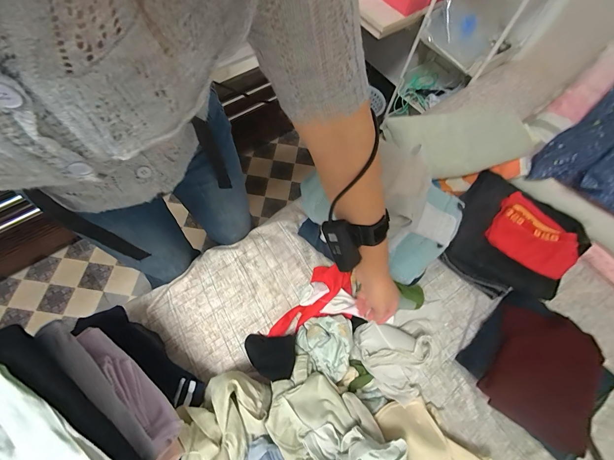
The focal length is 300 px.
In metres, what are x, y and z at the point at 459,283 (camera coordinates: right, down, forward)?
(0.352, 0.125, 0.696)

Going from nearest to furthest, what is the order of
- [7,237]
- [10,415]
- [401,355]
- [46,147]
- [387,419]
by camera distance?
[46,147] < [10,415] < [387,419] < [401,355] < [7,237]

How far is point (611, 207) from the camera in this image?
605 mm

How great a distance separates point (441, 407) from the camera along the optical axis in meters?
0.589

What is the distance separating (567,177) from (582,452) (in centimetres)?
51.9

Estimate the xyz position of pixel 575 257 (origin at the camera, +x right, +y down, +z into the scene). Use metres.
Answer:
(0.567, 0.058, 0.635)

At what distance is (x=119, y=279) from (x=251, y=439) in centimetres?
91.5

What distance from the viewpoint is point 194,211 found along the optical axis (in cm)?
67.0

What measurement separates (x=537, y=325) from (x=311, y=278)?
0.478m

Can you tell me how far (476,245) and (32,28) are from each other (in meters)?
0.779

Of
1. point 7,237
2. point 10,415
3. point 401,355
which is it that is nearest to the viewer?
point 10,415

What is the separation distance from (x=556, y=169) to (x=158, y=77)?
2.580 feet

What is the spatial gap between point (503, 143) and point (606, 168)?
7.75 inches

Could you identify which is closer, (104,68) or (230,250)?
(104,68)

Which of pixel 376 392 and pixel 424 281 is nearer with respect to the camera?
pixel 376 392

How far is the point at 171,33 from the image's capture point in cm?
17.1

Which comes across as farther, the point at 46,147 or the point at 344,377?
the point at 344,377

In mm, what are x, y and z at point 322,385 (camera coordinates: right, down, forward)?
(27, 279, 540)

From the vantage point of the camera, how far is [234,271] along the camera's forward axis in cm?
70.1

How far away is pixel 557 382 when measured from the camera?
56.0 cm

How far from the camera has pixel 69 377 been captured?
1.212 ft

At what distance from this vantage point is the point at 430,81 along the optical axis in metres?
1.338

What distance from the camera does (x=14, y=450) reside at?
303mm
